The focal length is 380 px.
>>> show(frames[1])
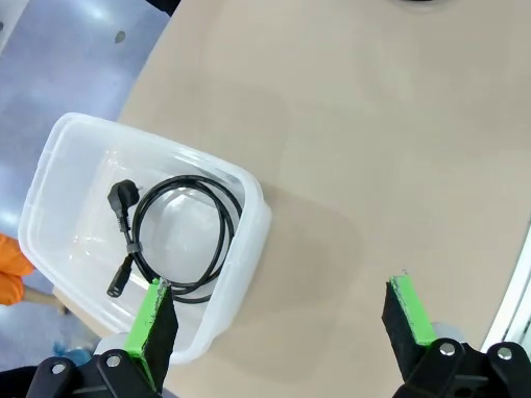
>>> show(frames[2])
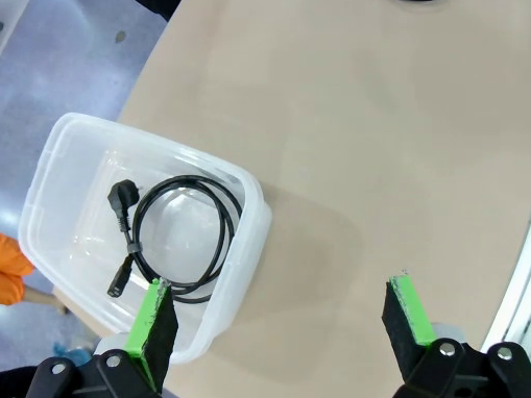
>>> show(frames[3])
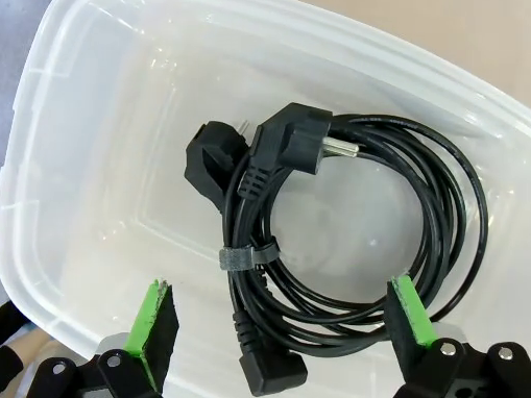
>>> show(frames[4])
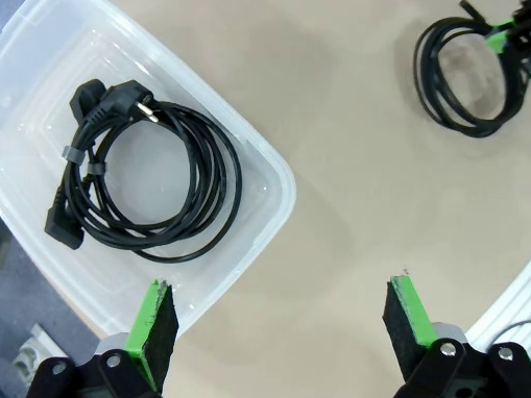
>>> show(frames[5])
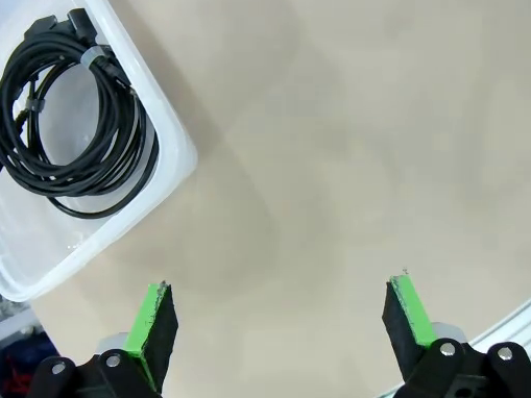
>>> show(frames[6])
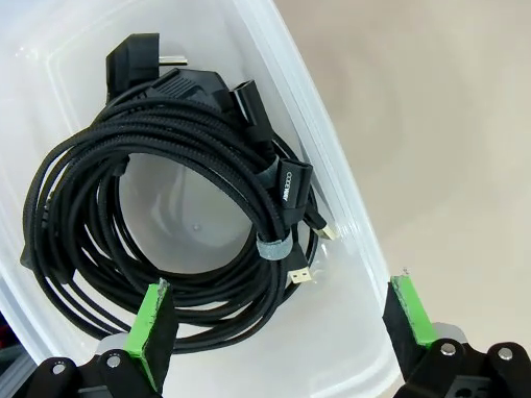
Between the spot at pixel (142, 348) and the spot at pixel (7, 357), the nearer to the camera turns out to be the spot at pixel (142, 348).
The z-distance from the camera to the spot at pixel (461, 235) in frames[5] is 312 mm.
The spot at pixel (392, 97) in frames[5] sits 312 mm from the camera.
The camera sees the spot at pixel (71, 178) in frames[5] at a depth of 309 mm.
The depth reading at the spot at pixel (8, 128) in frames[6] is 236 mm.
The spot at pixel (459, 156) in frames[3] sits 227 mm from the camera.
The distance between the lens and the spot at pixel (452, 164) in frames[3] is 243 mm.
